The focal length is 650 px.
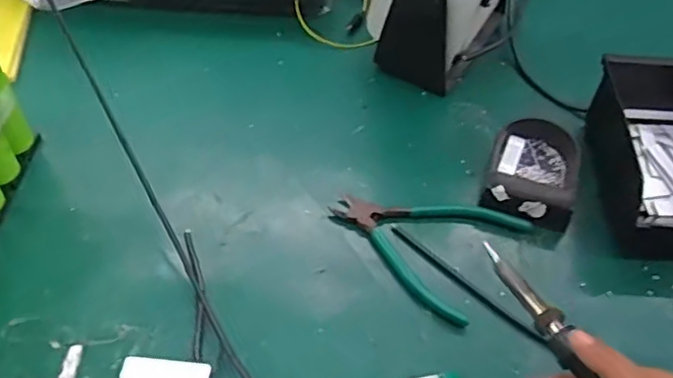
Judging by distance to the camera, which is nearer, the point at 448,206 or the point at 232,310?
the point at 232,310

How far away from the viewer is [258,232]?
53.7 cm

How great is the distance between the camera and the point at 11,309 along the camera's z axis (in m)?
0.488

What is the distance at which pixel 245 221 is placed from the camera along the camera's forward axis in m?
0.544

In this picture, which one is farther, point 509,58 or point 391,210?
point 509,58

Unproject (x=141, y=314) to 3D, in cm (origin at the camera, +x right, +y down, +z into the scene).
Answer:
(-14.5, 9.3, 48.7)

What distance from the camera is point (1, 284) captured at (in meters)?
0.499

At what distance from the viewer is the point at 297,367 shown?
0.469 m

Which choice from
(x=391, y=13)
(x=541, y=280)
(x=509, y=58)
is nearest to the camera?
(x=541, y=280)

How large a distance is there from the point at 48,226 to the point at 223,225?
141 millimetres

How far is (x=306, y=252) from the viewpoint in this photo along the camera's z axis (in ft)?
1.730

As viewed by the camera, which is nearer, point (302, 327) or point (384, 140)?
point (302, 327)

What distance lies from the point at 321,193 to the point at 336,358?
150 millimetres

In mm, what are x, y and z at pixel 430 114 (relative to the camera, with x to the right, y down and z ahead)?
(90, -71, 617)

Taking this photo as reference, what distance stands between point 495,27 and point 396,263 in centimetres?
30.7

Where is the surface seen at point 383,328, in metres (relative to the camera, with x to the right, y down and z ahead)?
(0.035, 0.105, 0.489)

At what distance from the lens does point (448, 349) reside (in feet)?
1.571

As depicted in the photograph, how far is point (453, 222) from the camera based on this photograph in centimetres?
54.1

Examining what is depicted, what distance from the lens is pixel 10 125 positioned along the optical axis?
0.545m

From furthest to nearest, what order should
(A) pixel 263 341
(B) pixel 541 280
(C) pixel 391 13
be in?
1. (C) pixel 391 13
2. (B) pixel 541 280
3. (A) pixel 263 341

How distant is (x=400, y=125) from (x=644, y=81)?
0.242m

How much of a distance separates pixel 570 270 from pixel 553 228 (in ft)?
0.125

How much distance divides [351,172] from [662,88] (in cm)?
31.0
